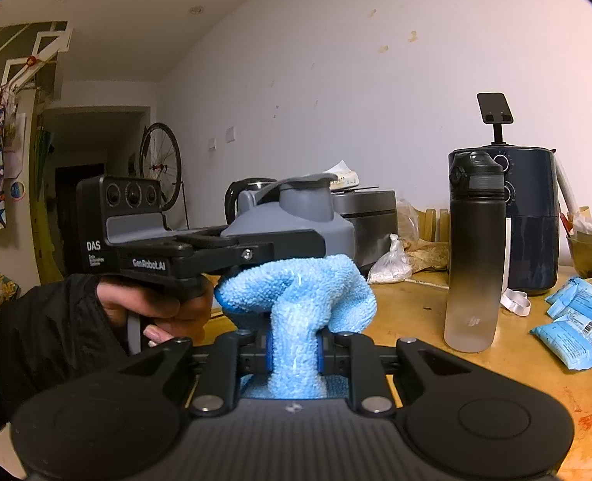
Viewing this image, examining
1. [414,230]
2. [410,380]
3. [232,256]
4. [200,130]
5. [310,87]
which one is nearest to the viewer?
[410,380]

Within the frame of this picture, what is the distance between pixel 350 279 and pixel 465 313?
0.860ft

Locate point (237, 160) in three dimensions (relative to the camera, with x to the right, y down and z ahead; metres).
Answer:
(-0.351, -0.487, 1.678)

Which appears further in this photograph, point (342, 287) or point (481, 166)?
point (481, 166)

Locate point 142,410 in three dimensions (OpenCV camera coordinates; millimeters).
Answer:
(-33, 36, 47)

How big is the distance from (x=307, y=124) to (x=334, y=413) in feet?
4.465

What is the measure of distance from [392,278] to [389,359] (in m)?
0.567

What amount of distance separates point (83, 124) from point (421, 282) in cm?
345.5

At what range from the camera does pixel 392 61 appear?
0.936m

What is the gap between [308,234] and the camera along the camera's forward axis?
0.504ft

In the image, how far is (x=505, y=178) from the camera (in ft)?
1.378

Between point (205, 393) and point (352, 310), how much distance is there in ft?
0.277

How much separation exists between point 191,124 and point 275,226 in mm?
2226

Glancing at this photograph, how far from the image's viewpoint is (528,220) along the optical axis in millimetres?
408

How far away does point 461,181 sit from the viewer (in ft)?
0.916

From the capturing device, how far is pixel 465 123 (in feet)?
2.649

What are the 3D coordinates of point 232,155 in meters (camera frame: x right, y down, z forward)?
(-0.395, -0.531, 1.709)

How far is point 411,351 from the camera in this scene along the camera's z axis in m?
0.079

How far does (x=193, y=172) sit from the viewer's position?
2.082 m

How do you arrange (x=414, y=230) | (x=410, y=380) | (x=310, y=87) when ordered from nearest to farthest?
(x=410, y=380)
(x=414, y=230)
(x=310, y=87)

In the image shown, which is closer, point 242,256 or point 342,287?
point 342,287

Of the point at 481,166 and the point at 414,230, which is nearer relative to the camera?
the point at 481,166

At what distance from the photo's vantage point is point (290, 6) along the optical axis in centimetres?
120.5
